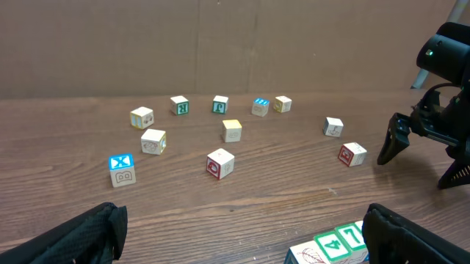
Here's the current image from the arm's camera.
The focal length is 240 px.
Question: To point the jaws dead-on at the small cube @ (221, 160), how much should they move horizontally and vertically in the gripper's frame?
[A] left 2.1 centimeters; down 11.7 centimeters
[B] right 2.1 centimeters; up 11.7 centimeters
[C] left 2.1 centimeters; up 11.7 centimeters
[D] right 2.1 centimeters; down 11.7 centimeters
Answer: A

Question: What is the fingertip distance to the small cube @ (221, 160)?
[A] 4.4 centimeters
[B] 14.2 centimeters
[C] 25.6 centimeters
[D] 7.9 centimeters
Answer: C

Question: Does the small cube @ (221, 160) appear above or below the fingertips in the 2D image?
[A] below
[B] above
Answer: B

